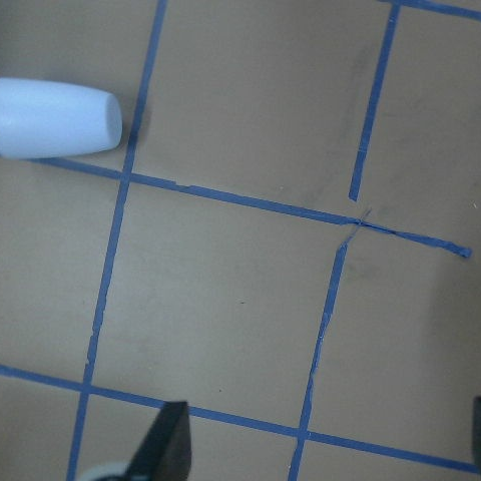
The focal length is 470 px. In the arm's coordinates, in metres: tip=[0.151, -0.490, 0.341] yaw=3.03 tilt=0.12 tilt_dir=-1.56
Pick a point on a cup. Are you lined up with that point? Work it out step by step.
Cup: at (38, 119)
Spot straight below the gripper: (313, 300)
Gap right in the picture ~ -0.254 m
Gap up in the picture ~ 0.184 m
Picture right, in the arm's axes = (cos(yaw), sin(yaw)) = (cos(3.03), sin(3.03)) = (-0.994, 0.111)
Picture up, in the arm's axes = (-sin(yaw), cos(yaw)) = (-0.111, -0.994)
Move = gap right * picture right + gap up * picture up = -0.254 * (-0.994, 0.111) + 0.184 * (-0.111, -0.994) = (0.232, -0.211) m
New position = tip + move = (0.151, -0.490) + (0.232, -0.211) = (0.383, -0.701) m
Length of the move = sqrt(0.232**2 + (-0.211)**2) = 0.314 m
Lined up (within 0.02 m)? 0.314 >= 0.02, so no
